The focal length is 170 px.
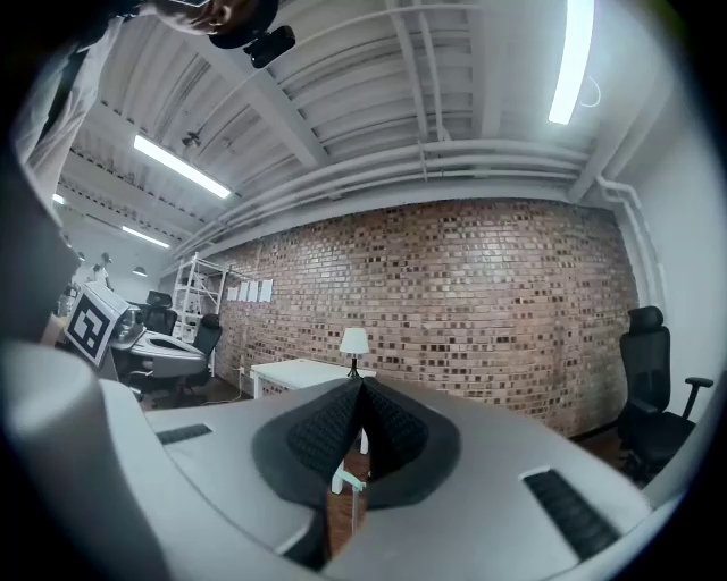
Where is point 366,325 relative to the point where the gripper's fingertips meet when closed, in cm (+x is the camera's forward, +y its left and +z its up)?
(132.7, -3.1, -25.8)

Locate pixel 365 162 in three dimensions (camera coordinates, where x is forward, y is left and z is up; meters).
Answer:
(1.261, -0.014, 1.072)

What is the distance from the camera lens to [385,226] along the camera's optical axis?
1571mm

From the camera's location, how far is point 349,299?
153.6cm

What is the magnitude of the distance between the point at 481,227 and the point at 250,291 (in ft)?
8.795

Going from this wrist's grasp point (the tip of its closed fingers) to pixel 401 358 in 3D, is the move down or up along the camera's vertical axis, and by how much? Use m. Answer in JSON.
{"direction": "down", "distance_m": 0.494}

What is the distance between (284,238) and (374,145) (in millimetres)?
1488

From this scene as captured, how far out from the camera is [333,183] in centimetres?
146.7

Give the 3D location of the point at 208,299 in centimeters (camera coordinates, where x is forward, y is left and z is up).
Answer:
(239.7, 272.8, -18.2)

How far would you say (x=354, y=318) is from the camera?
147.9 centimetres

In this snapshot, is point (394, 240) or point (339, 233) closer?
point (394, 240)

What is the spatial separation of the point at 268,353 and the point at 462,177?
109.66 inches

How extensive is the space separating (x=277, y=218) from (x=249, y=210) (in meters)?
0.496

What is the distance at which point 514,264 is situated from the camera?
110.8 centimetres

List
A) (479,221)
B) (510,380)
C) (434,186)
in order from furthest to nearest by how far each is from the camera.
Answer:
1. (434,186)
2. (479,221)
3. (510,380)

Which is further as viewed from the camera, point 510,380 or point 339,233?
point 339,233

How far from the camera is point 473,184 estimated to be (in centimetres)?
134.6

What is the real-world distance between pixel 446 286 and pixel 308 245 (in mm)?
1472

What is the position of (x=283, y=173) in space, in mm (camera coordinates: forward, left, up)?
(1716, 963, 1395)

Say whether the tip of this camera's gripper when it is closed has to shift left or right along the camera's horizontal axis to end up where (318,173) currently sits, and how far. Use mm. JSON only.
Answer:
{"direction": "left", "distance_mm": 406}

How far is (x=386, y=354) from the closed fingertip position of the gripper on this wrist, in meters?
1.319

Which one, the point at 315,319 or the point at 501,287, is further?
the point at 315,319

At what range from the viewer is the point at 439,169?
1.400m

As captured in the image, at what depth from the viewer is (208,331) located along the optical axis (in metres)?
1.450

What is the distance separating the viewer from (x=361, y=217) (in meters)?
1.683

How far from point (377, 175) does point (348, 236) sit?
64.8cm

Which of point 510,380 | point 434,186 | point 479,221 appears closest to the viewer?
point 510,380
